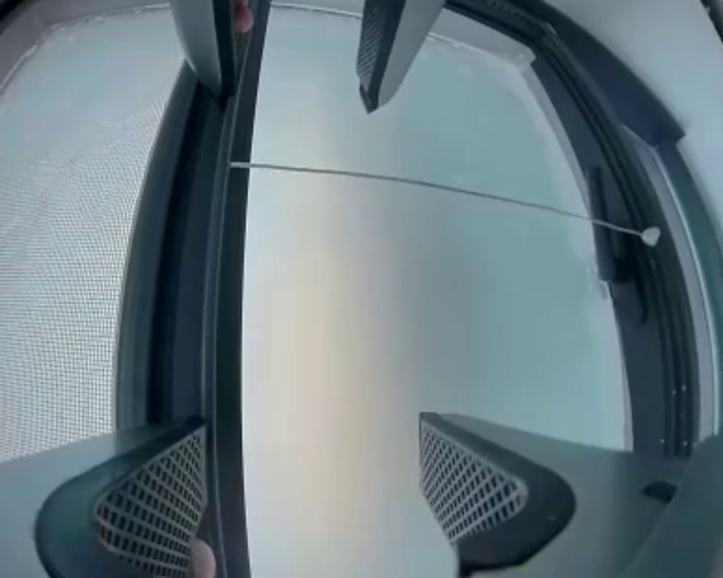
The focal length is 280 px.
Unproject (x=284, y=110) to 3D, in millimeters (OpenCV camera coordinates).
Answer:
(-64, -157, 216)

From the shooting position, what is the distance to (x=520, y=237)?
25.7cm

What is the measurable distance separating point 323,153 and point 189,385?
199mm

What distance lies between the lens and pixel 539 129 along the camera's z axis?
33.6 cm

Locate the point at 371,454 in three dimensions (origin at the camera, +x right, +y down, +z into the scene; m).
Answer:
(0.009, 0.105, 0.166)

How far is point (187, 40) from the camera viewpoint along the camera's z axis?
8.2cm

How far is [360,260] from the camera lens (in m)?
0.198

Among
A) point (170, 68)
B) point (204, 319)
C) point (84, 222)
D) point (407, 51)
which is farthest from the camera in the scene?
point (170, 68)

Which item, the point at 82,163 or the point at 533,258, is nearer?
the point at 82,163

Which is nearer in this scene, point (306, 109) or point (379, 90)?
point (379, 90)

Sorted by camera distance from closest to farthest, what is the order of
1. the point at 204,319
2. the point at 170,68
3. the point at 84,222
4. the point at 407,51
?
the point at 204,319, the point at 407,51, the point at 84,222, the point at 170,68

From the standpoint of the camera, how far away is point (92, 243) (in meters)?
0.141

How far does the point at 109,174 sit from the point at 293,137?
15.2cm

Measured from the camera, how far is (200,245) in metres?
0.090

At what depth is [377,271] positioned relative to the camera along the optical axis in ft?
0.655

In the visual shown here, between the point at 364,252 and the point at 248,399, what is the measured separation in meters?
0.125

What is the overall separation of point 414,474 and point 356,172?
227 mm

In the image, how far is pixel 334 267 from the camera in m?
0.191

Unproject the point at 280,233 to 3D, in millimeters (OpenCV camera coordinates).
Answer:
(-55, -38, 185)

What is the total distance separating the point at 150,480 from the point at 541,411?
27.2 cm

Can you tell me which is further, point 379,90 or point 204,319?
point 379,90

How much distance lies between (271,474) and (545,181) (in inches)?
15.40

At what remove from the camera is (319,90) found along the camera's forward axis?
23.5 centimetres
